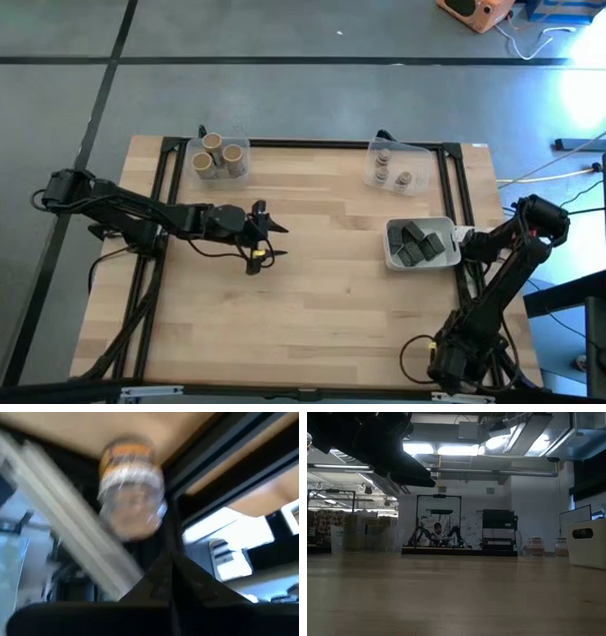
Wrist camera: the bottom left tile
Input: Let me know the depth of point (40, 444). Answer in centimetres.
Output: 13 cm
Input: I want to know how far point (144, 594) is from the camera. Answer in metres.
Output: 0.06 m
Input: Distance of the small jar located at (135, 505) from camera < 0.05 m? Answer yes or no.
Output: No
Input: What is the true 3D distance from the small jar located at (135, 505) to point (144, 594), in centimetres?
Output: 6 cm
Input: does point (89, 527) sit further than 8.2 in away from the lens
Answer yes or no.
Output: No
